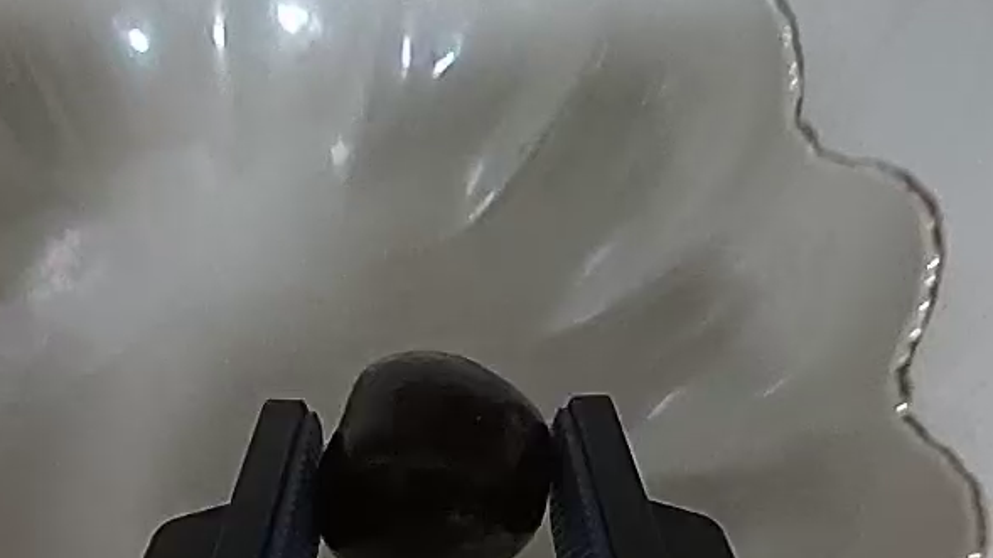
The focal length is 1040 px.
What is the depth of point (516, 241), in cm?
24.8
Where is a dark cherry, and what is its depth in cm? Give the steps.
Location: (434, 476)
Opposite edges: (334, 431), (538, 524)
Span in the image = √((538 - 334)² + (524 - 431)²) = 224 px
True span ≈ 2.6 cm
Depth = focal length · true span / span in the image = 1040 · 2.6 / 224 = 12.1 cm
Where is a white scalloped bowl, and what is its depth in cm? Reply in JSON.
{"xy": [115, 179], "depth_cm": 26.4}
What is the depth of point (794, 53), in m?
0.211
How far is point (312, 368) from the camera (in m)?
0.236
